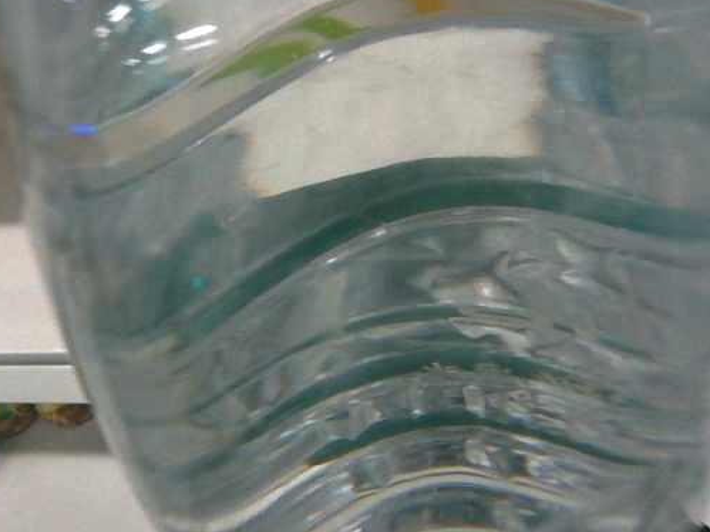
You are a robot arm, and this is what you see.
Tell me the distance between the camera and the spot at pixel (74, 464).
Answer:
63.4 centimeters
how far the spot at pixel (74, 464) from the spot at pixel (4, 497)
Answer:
7.5 centimeters
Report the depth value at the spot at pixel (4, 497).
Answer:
61.4 centimeters
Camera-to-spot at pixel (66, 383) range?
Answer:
33.9 centimeters
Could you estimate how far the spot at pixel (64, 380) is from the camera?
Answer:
33.7 centimeters
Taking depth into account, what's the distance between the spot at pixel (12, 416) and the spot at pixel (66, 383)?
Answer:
40.4 centimeters
